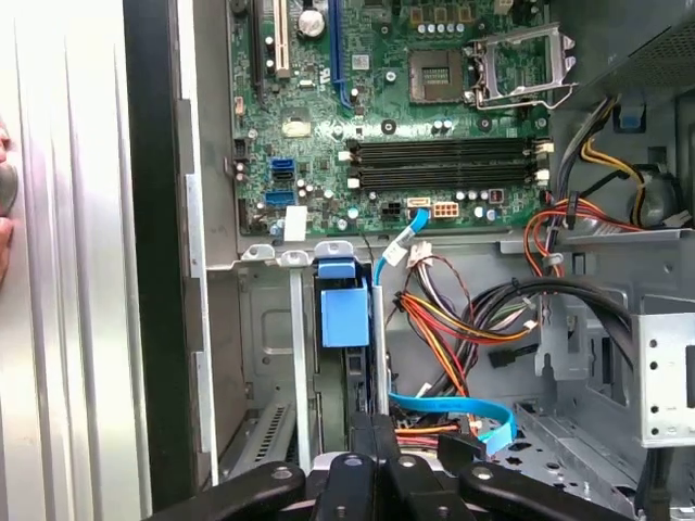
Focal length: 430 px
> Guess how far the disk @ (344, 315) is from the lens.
Roughly 0.194 metres from the viewpoint.
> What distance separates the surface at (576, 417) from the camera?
Depth: 0.314 metres.
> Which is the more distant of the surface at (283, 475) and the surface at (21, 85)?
The surface at (21, 85) is the more distant one.
